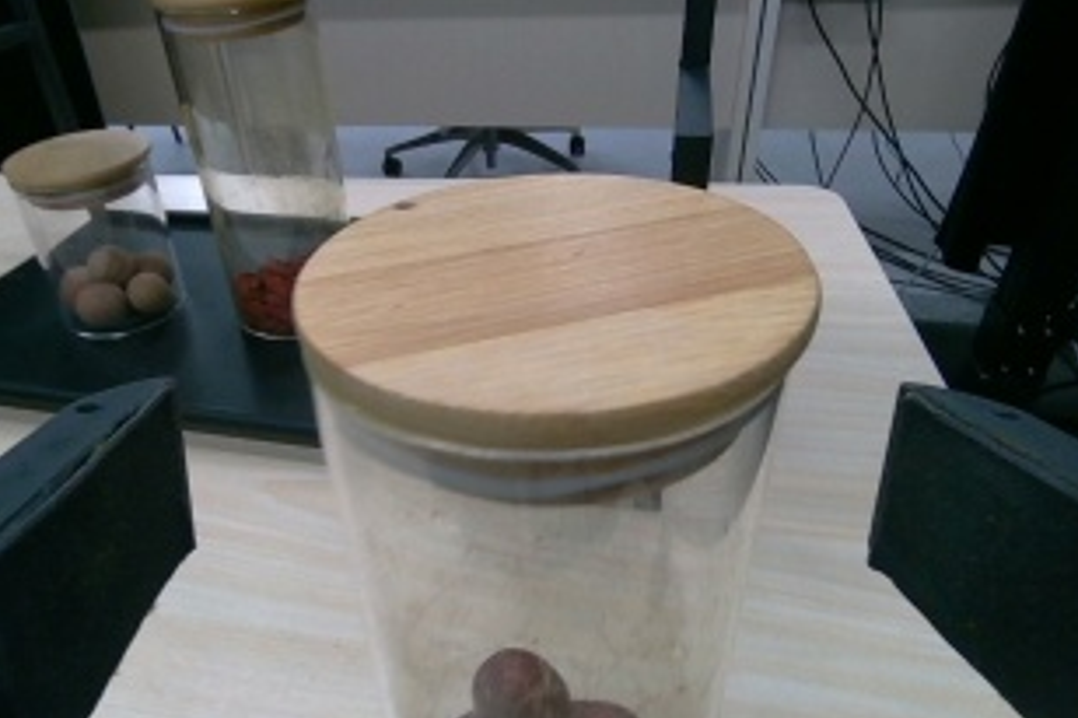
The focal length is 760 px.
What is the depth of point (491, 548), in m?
0.093
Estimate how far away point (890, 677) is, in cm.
21.4
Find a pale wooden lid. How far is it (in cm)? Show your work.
Position in the image: (568, 313)
Edges: (295, 313), (817, 313)
Apparent span = 817 − 295 = 522 px
Actual span ≈ 6.5 cm
Distance from the camera = focal length × actual span ÷ apparent span = 760 × 6.5 ÷ 522 = 9.5 cm
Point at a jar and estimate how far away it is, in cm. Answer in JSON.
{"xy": [239, 36], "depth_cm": 30.0}
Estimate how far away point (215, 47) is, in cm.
30.1
